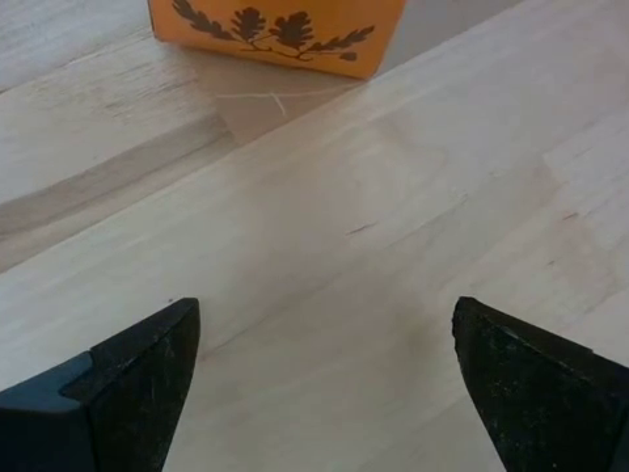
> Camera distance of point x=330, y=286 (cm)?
It's about 13 cm away.
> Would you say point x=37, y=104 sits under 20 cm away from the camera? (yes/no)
Yes
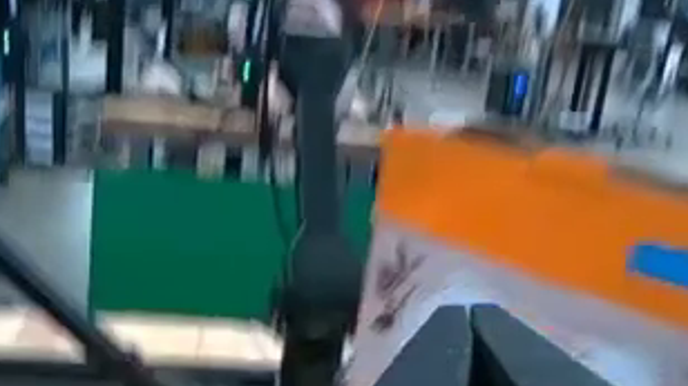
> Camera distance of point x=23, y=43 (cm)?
It's about 201 cm away.
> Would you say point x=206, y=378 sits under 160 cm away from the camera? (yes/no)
Yes
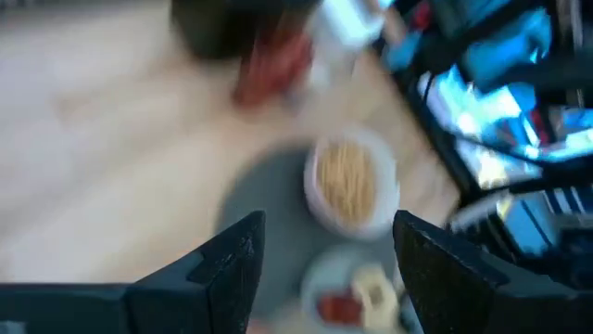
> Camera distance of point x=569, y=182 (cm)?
It's about 61 cm away.
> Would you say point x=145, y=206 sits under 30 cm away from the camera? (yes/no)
No
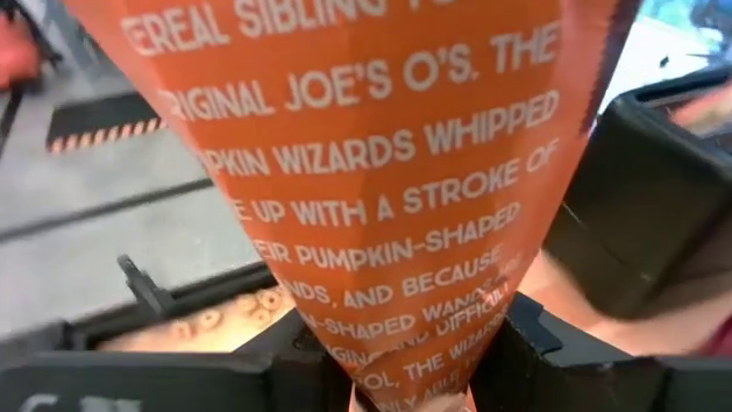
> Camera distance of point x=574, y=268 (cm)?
It's about 35 cm away.
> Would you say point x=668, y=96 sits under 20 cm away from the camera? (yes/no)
No
